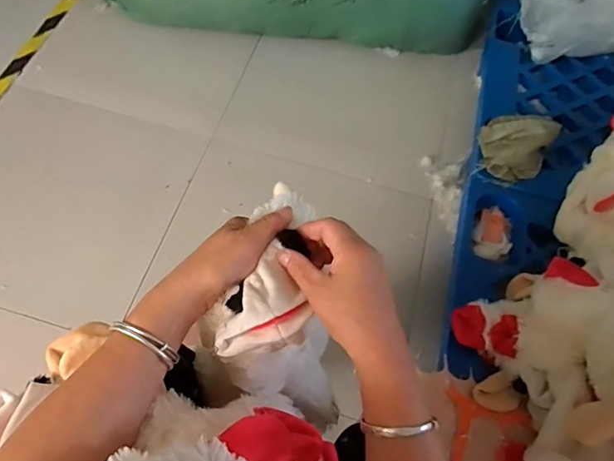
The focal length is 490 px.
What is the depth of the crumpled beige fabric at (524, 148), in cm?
111.0
